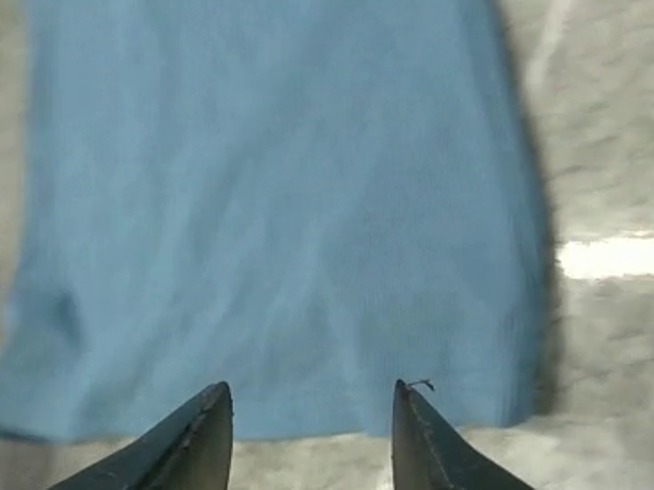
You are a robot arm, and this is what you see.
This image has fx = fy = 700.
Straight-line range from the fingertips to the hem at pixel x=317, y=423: 117 mm.
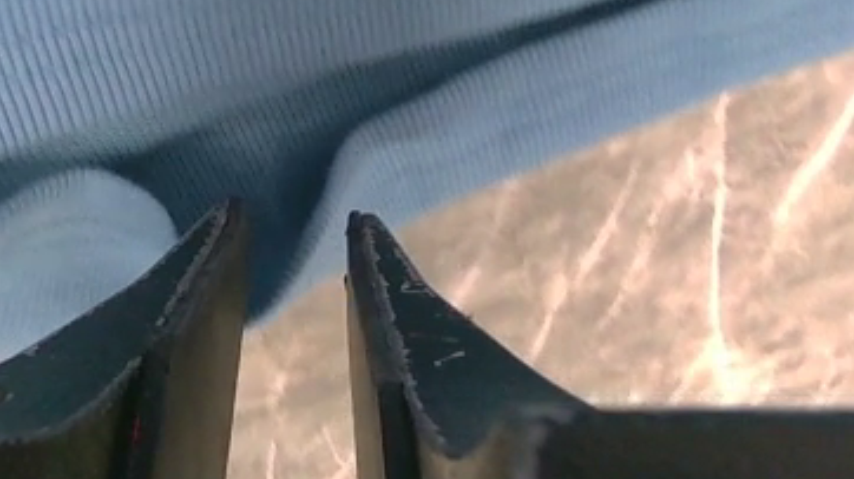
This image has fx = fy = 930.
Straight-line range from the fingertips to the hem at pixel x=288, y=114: 26 mm.
